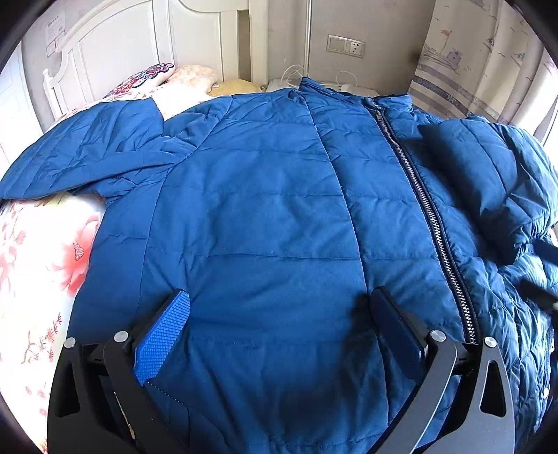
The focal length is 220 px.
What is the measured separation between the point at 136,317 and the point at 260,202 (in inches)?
4.19

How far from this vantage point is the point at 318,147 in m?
0.18

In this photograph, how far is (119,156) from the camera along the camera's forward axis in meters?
0.14

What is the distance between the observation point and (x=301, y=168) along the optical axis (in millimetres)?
166

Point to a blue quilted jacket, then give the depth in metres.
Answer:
[265, 224], 0.133 metres

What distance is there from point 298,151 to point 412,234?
0.12m

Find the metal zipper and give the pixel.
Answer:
[429, 211]

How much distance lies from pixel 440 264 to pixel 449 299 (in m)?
0.03

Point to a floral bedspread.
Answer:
(38, 251)

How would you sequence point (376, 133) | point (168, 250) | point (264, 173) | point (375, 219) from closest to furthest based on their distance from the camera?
point (168, 250), point (375, 219), point (264, 173), point (376, 133)

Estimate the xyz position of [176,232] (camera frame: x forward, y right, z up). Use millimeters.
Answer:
(125, -66, -1)

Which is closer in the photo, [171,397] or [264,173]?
[171,397]

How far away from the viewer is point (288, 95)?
0.823ft

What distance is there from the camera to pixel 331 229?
13.2 cm

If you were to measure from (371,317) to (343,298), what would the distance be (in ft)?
0.06

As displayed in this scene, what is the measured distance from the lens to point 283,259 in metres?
0.12

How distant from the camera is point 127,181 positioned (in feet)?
0.46

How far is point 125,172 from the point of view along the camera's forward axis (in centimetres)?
14.2

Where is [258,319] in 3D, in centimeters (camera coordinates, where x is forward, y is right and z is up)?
(9.7, -1.1, -4.3)

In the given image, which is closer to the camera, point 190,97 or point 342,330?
point 342,330

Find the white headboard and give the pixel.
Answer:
(146, 45)
